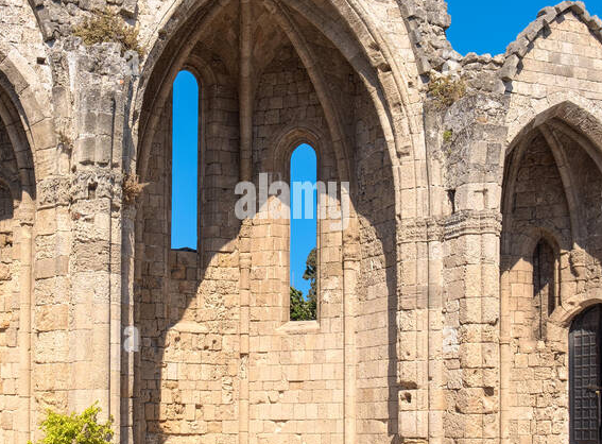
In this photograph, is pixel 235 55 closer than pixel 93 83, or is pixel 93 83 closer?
pixel 93 83

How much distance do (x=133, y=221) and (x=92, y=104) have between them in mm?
1625

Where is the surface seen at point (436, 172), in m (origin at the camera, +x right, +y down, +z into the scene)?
(1.94, -0.70, 17.54)

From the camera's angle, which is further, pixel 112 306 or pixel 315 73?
pixel 315 73

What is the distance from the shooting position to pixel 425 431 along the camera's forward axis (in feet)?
55.2

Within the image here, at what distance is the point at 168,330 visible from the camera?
61.5 feet

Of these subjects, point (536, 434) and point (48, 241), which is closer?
point (48, 241)

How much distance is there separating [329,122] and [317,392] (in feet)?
13.7

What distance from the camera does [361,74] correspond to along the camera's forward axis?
58.8ft

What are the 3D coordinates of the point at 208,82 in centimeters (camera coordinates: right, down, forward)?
(-147, -223, 1961)

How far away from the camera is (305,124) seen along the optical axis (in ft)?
63.5

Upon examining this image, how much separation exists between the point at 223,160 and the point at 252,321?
2596mm

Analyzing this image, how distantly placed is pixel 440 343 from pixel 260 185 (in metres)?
4.29

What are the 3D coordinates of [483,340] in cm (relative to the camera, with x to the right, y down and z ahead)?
(248, 161, 1661)

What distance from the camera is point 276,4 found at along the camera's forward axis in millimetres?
18332

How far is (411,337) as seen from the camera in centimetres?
1717

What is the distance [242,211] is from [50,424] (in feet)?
21.2

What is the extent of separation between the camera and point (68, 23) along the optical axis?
15497 millimetres

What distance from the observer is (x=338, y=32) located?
18.0 metres

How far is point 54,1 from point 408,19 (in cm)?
518

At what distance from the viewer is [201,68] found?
1954 cm
